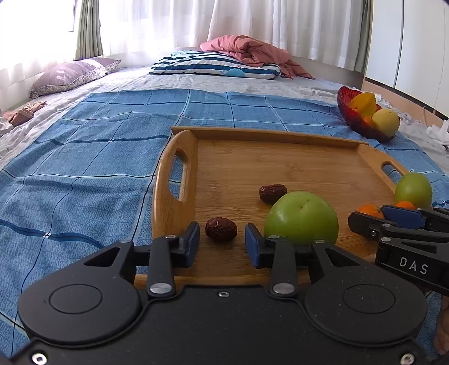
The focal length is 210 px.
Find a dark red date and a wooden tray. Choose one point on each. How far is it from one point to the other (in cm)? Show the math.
Dark red date: at (221, 229), depth ≈ 16.3 cm
Wooden tray: at (280, 157), depth ≈ 29.6 cm
Gap in the image plane ≈ 11.0 cm
Depth gap = 29.6 − 16.3 = 13.3 cm
Total distance = √(gap in the image plane² + depth gap²) = √(11.0² + 13.3²) = 17.3 cm
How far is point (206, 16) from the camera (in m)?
1.224
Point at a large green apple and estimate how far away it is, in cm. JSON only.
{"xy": [301, 222], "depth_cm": 12.6}
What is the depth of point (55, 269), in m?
0.120
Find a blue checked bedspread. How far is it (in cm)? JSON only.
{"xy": [84, 157], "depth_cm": 27.4}
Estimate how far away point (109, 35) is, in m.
1.174
